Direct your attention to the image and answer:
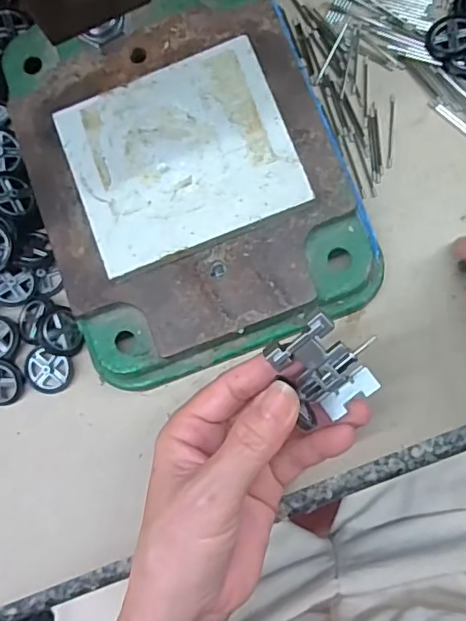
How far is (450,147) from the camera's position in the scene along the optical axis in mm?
303

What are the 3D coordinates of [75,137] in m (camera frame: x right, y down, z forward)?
(-0.080, -0.088, 0.275)

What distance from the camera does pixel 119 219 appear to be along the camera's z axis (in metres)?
0.266

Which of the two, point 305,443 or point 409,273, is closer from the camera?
point 305,443

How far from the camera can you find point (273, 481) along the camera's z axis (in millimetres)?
263

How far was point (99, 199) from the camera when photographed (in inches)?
10.57

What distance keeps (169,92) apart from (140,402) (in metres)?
0.167

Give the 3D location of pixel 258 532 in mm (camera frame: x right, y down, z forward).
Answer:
(12, 106, 256)

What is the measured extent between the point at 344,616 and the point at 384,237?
27.2 cm

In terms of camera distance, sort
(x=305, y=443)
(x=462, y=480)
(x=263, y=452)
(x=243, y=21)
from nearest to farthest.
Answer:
(x=263, y=452) → (x=305, y=443) → (x=243, y=21) → (x=462, y=480)

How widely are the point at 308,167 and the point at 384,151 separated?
0.214 feet

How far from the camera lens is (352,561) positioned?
0.411 m

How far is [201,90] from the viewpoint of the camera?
0.886 feet

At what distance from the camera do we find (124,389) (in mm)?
298

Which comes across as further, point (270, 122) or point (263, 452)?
point (270, 122)

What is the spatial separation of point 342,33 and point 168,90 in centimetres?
12.0

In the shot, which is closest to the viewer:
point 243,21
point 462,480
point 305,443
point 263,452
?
point 263,452

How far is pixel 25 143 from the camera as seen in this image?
0.292 meters

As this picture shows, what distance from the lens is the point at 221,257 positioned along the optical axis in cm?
27.0

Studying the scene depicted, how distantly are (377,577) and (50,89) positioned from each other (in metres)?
0.392

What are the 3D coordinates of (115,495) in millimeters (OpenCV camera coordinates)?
(-66, 104, 305)

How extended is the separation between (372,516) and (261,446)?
0.972ft

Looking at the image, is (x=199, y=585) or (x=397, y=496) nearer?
(x=199, y=585)
